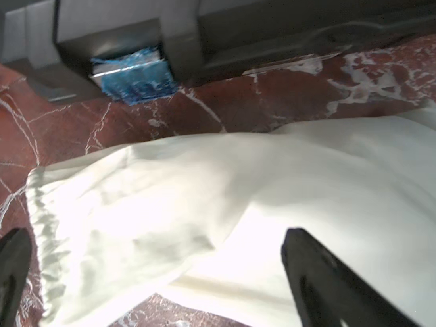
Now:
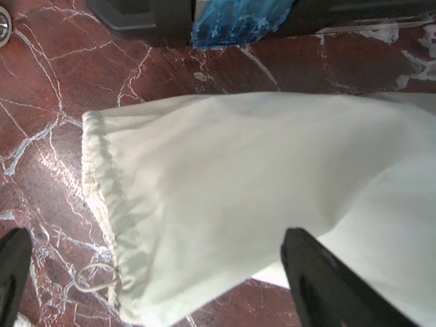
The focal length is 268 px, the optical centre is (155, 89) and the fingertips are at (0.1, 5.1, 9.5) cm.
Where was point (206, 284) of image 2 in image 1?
[105, 309]
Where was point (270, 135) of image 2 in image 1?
[167, 176]
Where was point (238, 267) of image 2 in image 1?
[133, 290]
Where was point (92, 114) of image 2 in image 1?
[35, 170]
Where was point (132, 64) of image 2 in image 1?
[96, 119]
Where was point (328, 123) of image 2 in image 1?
[215, 159]
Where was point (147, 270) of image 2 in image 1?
[62, 298]
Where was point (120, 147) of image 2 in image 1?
[52, 195]
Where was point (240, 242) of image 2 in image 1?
[137, 268]
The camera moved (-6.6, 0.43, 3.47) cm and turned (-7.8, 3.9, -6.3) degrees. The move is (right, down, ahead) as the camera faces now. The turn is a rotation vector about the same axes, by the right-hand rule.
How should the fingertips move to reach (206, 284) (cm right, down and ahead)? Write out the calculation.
In image 1: (105, 309)
Lens distortion: small
With the camera's turn undone = (105, 309) rotated by (7.8, -3.9, 6.3) degrees = (71, 250)
Disparity in x = 71 - 206 = -135 px
Pixels from centre = 71 - 155 = -84 px
Depth = (focal length * move right - pixels from centre * move ahead) / disparity = (268 * (-6.6) - (-84) * 3.47) / (-135) = (-1768.8 - (-291.48)) / (-135) = -1477.32 / (-135) = 10.9 cm
Right of the camera ≈ 2.1 cm
Down from the camera ≈ 7.4 cm
From the fingertips = (right, down, depth) - fingertips = (2.1, 7.4, 10.9) - (0.1, 5.1, 9.5) = (2.0, 2.3, 1.4) cm
Between the fingers? no
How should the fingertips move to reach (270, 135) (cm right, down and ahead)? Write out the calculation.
In image 1: (167, 176)
Lens distortion: small
With the camera's turn undone = (167, 176) rotated by (7.8, -3.9, 6.3) degrees = (141, 137)
Disparity in x = 141 - 270 = -129 px
Pixels from centre = 141 - 155 = -14 px
Depth = (focal length * move right - pixels from centre * move ahead) / disparity = (268 * (-6.6) - (-14) * 3.47) / (-129) = (-1768.8 - (-48.58)) / (-129) = -1720.22 / (-129) = 13.3 cm
Right of the camera = (x - centre x) * depth / focal length = (270 - 155) * 13.3 / 268 = 5.7 cm
Down from the camera = (y - centre y) * depth / focal length = (135 - 89) * 13.3 / 268 = 2.3 cm
From the fingertips = (right, down, depth) - fingertips = (5.7, 2.3, 13.3) - (0.1, 5.1, 9.5) = (5.6, -2.8, 3.8) cm
Between the fingers? no
